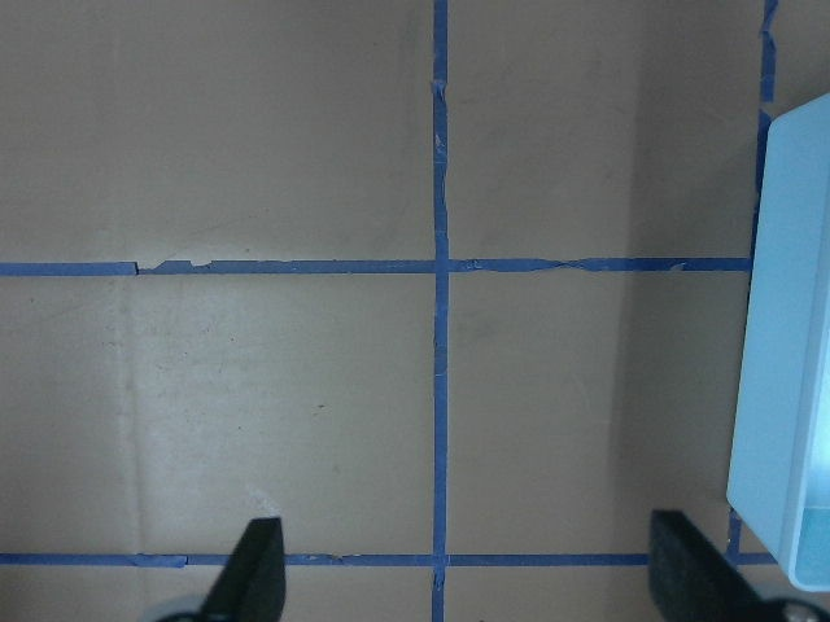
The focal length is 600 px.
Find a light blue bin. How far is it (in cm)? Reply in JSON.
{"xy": [780, 476], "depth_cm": 39.7}
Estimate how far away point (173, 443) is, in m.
0.476
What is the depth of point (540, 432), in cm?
47.1
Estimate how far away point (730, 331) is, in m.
0.458
